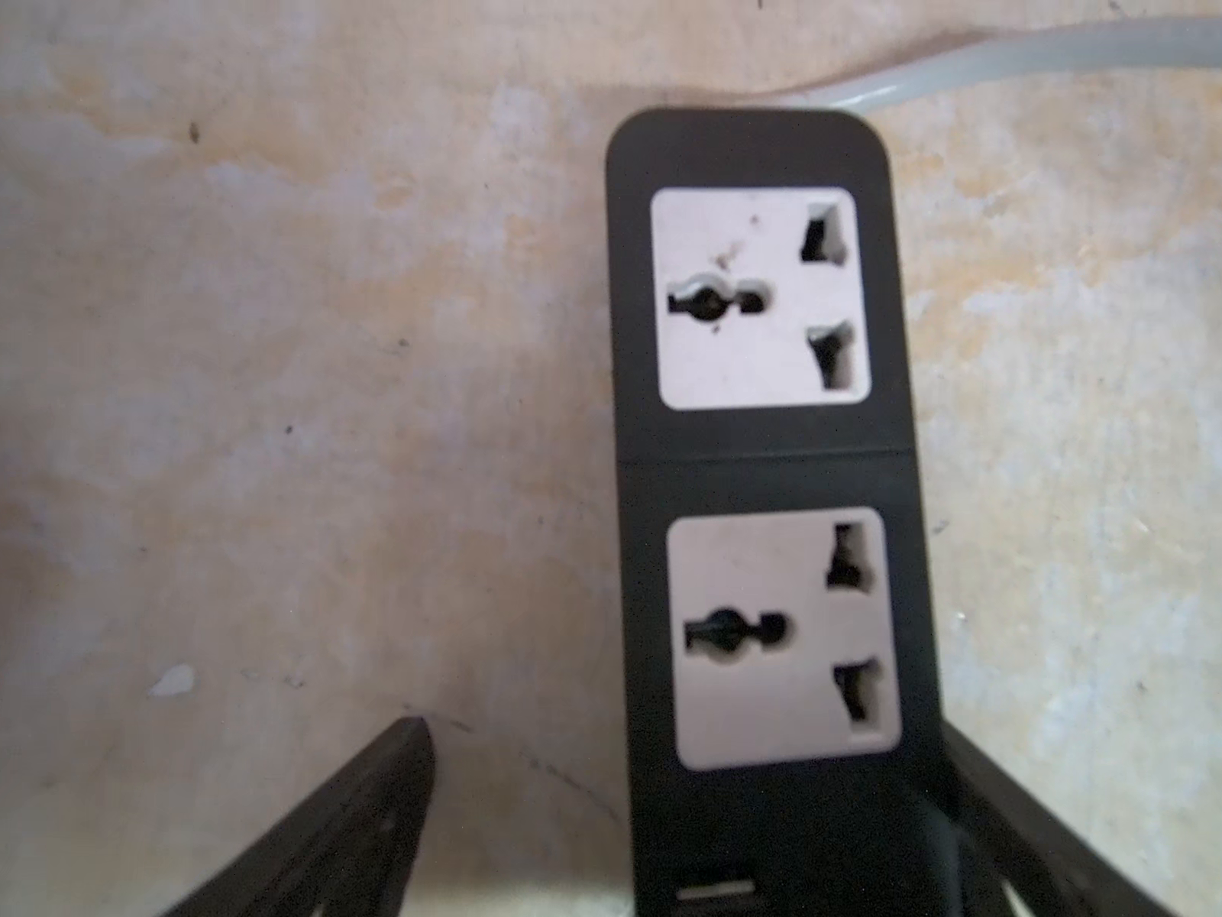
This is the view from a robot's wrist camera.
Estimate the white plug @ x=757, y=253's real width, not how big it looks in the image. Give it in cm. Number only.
3.5

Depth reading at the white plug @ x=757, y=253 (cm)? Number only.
8.6

